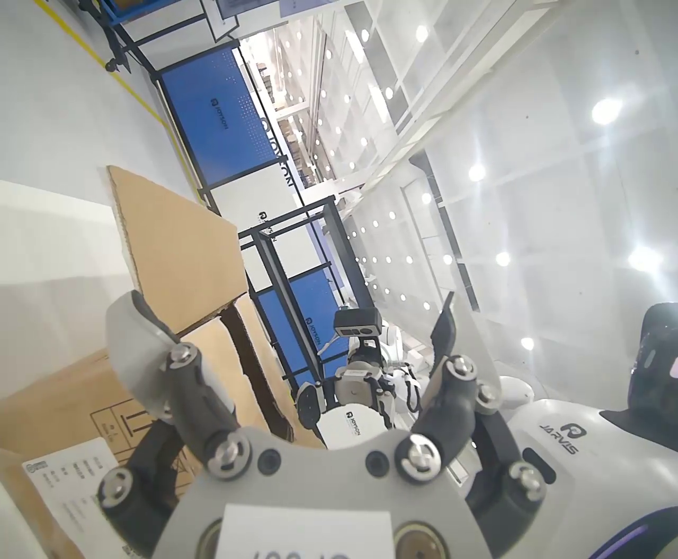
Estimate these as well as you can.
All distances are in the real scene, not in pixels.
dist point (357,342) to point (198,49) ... 3.821 m
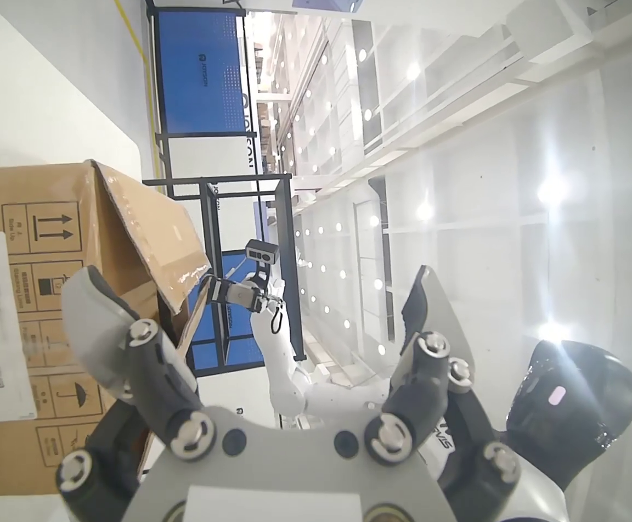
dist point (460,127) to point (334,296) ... 4.570 m
